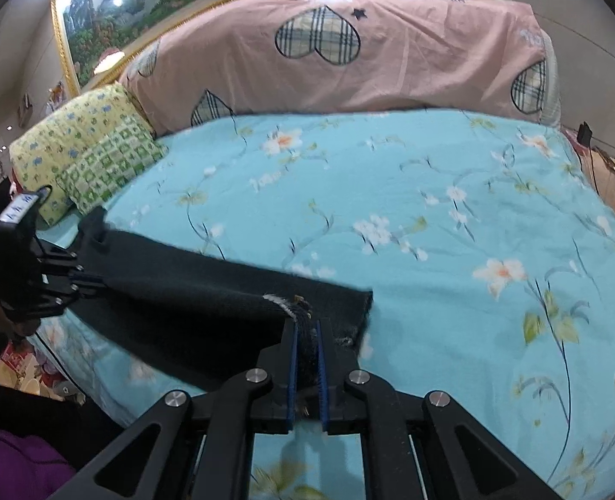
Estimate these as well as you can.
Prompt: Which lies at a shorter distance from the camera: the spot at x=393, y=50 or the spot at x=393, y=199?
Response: The spot at x=393, y=199

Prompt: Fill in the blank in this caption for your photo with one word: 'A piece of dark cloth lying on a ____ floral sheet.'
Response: Blue

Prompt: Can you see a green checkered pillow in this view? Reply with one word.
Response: Yes

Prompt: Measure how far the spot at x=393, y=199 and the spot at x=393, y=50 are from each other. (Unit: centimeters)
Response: 45.6 cm

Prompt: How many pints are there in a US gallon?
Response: There are eight pints in a US gallon.

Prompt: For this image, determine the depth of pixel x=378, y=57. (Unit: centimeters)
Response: 49.4 cm

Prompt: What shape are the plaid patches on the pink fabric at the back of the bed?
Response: The plaid patches are heart-shaped.

